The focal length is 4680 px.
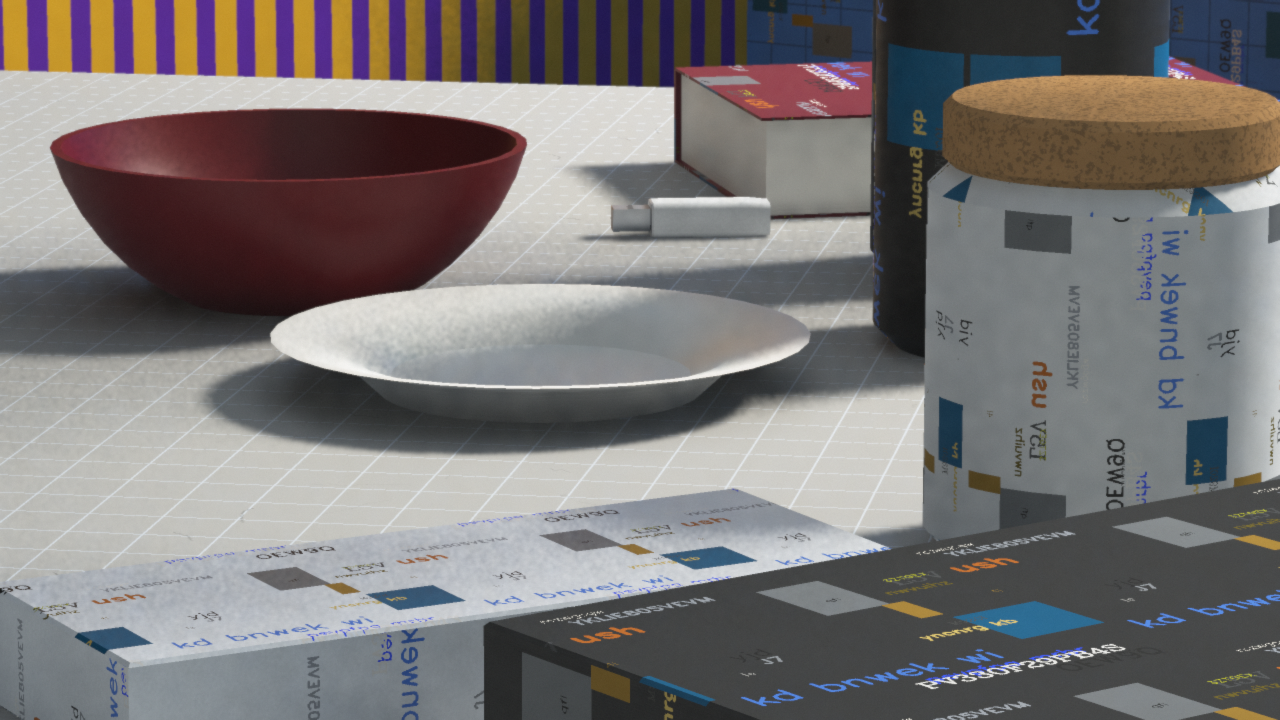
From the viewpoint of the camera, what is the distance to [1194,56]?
193.07 inches

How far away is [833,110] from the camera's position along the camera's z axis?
4.942 feet

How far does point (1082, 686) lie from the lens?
812 millimetres

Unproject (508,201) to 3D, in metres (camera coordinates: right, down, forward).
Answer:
(-0.043, -0.052, 1.530)

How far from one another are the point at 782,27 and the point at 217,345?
3.939m

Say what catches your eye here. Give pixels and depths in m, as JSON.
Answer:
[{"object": "bowl", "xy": [288, 221], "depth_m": 1.297}, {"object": "plug", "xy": [695, 217], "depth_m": 1.460}]

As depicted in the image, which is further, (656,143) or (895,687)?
(656,143)

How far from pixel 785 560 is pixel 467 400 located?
0.828ft

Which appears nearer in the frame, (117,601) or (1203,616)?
(1203,616)

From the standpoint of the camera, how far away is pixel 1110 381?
1014 mm

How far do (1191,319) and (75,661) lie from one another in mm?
265

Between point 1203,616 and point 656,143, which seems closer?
point 1203,616

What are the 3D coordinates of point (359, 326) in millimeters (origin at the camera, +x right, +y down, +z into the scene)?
(-76, -9, 1261)

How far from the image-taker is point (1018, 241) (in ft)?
3.331

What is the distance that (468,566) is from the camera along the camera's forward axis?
94.6 cm

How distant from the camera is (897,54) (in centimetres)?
126.5

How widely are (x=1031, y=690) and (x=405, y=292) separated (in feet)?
1.661

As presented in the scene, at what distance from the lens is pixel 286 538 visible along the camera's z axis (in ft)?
3.521
